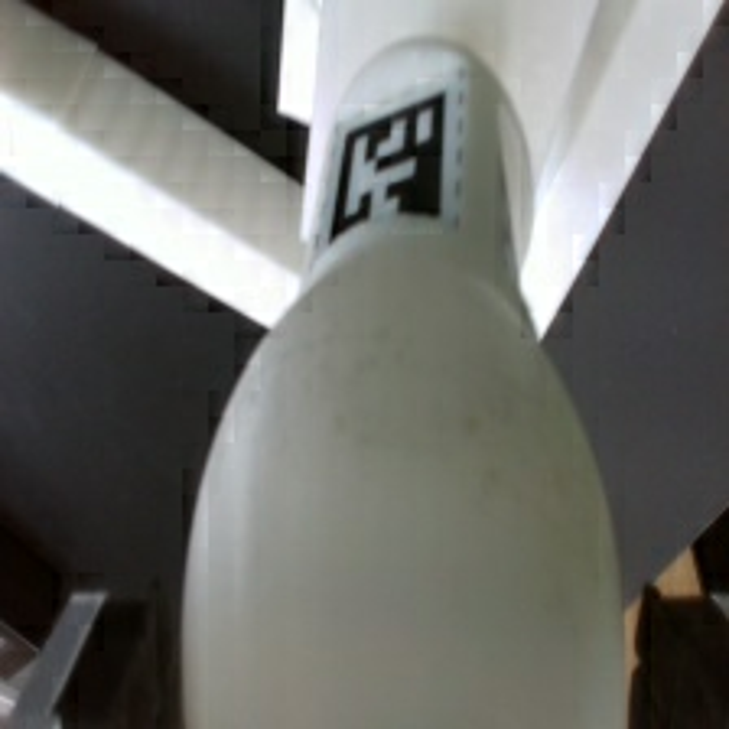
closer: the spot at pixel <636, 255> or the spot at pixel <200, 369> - The spot at pixel <636, 255>.
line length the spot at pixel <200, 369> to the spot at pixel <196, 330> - 16mm.
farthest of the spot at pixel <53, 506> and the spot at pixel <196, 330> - The spot at pixel <53, 506>.
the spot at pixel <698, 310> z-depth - 220mm.
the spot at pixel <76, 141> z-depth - 172mm.
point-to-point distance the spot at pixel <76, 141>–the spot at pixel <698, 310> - 244mm.
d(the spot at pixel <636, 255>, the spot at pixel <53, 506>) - 334mm.
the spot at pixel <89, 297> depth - 245mm.
